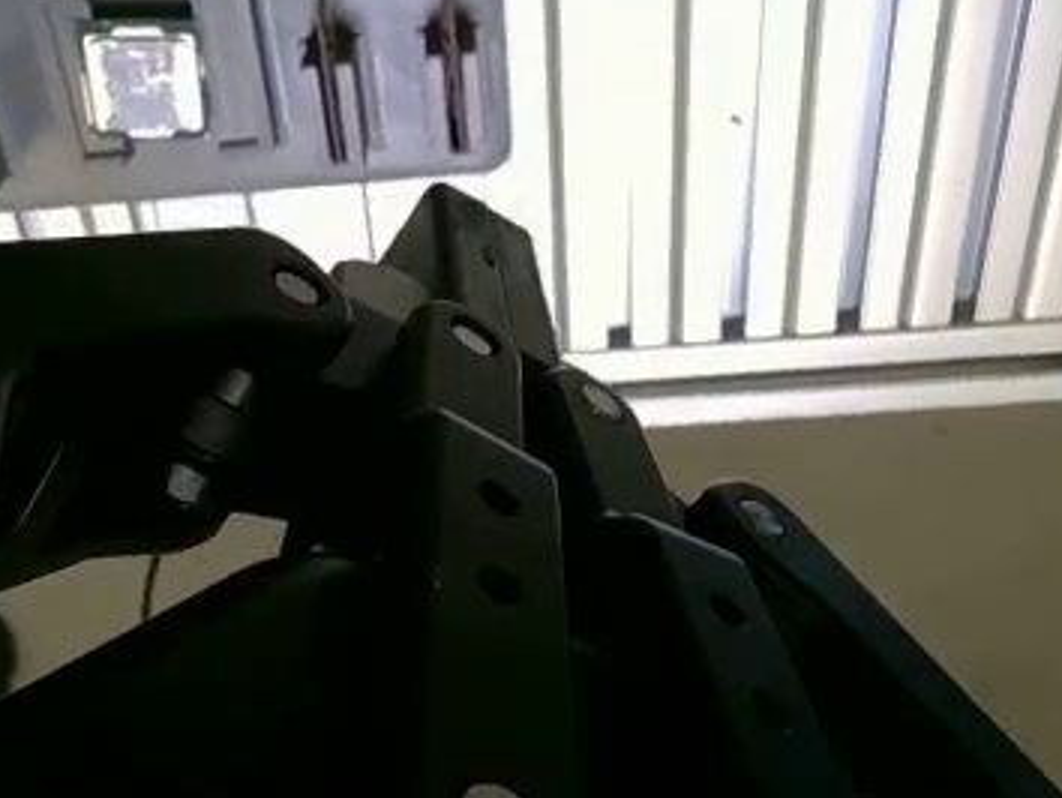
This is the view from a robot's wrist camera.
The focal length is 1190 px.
breadth of the square silver processor chip:
3.5 centimeters
depth reading for the square silver processor chip:
35.1 centimeters
